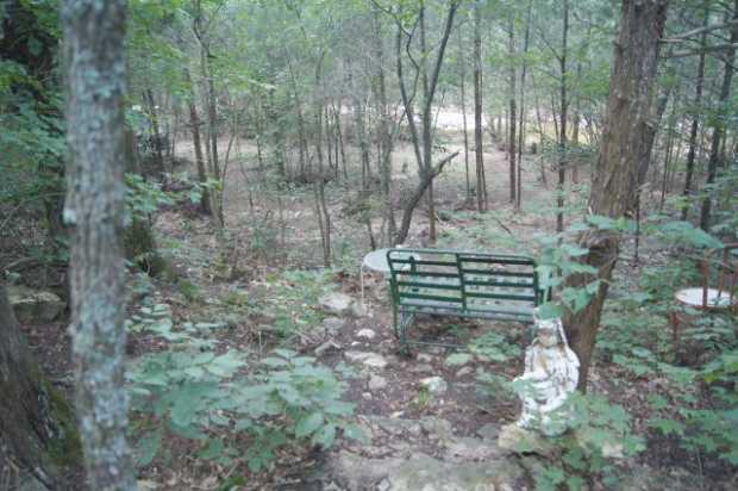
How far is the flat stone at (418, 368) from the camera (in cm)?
485.9
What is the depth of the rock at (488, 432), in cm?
372.7
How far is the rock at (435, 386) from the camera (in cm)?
438.3
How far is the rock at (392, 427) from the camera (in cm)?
369.3
